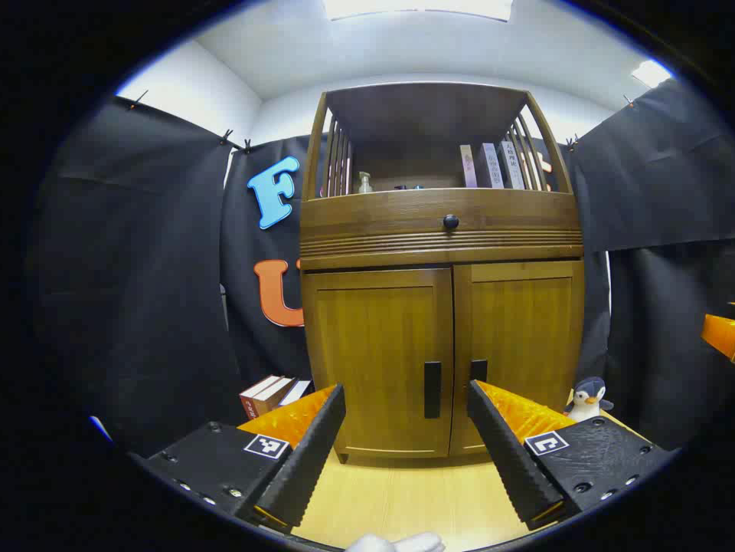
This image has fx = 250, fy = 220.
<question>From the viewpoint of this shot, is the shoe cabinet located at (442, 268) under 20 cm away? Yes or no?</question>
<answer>no</answer>
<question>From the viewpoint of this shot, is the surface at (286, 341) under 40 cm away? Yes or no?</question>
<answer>no</answer>
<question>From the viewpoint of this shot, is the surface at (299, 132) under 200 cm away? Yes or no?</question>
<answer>yes</answer>
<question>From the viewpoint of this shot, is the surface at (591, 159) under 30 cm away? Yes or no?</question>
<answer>no</answer>
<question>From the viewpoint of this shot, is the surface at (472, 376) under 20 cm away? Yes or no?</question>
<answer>no</answer>
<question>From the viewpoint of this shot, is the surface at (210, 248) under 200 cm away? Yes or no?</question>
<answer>yes</answer>
